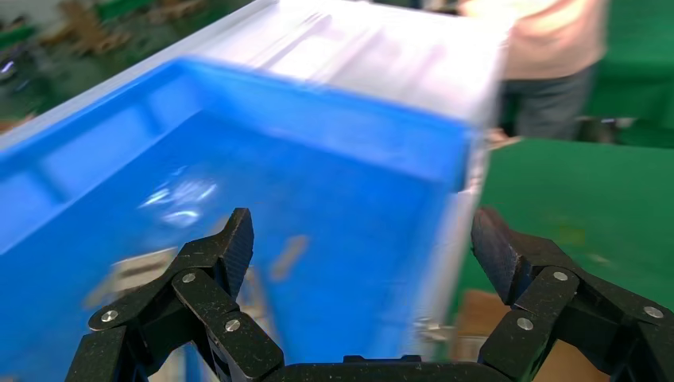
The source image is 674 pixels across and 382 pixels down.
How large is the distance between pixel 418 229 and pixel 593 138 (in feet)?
3.762

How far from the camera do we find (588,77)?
104.4 centimetres

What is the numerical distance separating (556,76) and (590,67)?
0.333 ft

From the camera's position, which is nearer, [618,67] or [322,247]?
[322,247]

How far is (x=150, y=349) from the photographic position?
0.319 feet

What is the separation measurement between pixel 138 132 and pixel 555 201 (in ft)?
2.297

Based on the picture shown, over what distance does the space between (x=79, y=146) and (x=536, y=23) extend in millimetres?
1095

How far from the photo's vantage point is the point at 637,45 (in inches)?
43.39

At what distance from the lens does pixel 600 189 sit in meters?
0.668

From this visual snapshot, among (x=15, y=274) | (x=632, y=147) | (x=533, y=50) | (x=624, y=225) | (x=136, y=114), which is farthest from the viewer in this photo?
(x=533, y=50)

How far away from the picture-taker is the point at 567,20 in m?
0.924

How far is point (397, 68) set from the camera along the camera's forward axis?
0.514 m

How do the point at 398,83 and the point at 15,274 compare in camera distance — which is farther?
the point at 398,83

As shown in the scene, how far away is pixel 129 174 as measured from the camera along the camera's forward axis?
1.196 feet

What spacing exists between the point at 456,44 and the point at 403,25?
10.7 centimetres

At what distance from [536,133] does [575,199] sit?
1.970 feet

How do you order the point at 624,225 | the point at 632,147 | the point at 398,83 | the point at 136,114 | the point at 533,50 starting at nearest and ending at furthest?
1. the point at 136,114
2. the point at 398,83
3. the point at 624,225
4. the point at 632,147
5. the point at 533,50

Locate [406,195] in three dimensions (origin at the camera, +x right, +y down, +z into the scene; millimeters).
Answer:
(66, 0, 333)

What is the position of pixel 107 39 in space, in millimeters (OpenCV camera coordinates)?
(-2046, -1386, 3045)

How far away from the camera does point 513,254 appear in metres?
0.120

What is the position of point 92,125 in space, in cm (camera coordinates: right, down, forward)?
(-23.9, -6.8, 33.5)

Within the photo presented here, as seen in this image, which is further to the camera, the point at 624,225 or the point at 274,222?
the point at 624,225

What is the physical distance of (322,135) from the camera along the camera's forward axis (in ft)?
1.248
